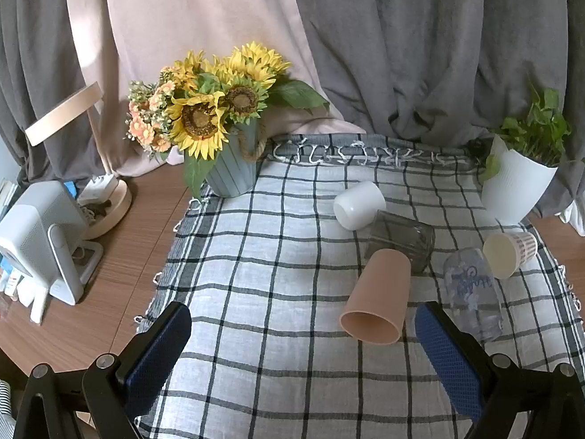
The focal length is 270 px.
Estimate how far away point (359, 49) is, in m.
0.399
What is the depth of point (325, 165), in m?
0.566
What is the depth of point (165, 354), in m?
0.081
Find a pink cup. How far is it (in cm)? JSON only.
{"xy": [376, 306], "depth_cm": 27.4}
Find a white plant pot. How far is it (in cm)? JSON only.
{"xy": [522, 180], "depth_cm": 35.1}
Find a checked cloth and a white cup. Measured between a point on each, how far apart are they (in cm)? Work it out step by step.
Checked cloth: at (272, 402), depth ≈ 26.5 cm
White cup: at (356, 206), depth ≈ 40.4 cm
Offset across the image ≈ 25.8 cm
Depth offset = 40.4 − 26.5 = 13.9 cm
Straight-line distance = √(offset across the image² + depth offset²) = √(25.8² + 13.9²) = 29.3 cm
